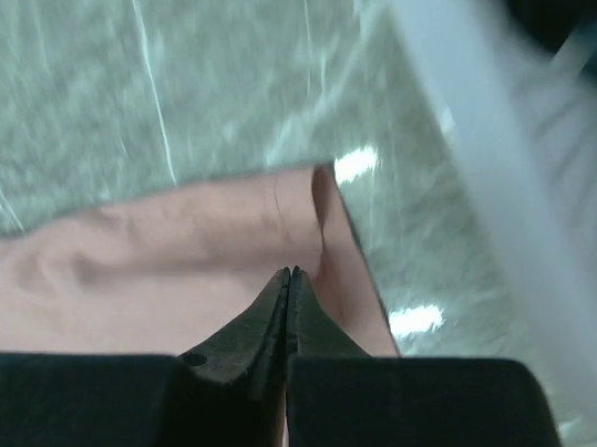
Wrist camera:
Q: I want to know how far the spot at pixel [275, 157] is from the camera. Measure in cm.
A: 21.5 cm.
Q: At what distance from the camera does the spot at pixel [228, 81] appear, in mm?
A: 216 mm.
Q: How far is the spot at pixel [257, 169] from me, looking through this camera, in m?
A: 0.221 m.
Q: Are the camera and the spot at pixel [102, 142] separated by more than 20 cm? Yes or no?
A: Yes.
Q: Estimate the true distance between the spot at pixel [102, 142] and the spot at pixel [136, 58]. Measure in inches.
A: 2.2 in.
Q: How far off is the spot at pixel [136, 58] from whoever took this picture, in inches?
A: 9.3 in.
